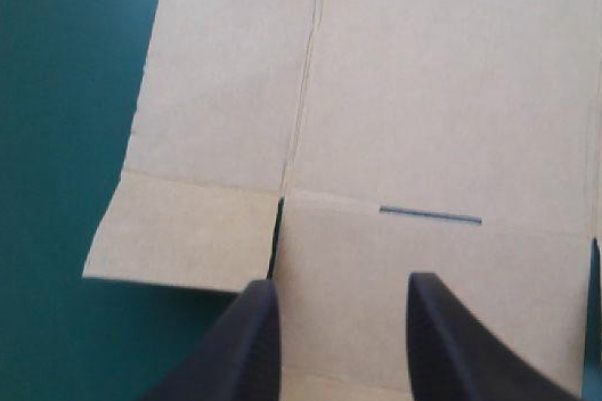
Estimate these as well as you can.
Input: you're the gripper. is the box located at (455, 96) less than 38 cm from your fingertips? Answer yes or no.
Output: Yes.
